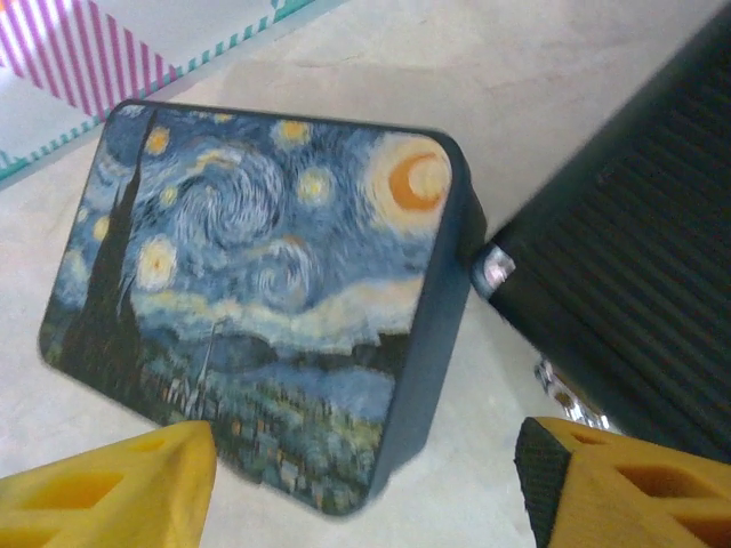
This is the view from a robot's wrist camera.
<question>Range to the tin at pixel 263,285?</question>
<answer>0.161 m</answer>
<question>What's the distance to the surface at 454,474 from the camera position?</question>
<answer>0.197 m</answer>
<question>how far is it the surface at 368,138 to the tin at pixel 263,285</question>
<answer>0.063 m</answer>
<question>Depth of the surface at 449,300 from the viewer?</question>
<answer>0.166 m</answer>
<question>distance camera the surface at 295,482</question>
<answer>0.146 m</answer>
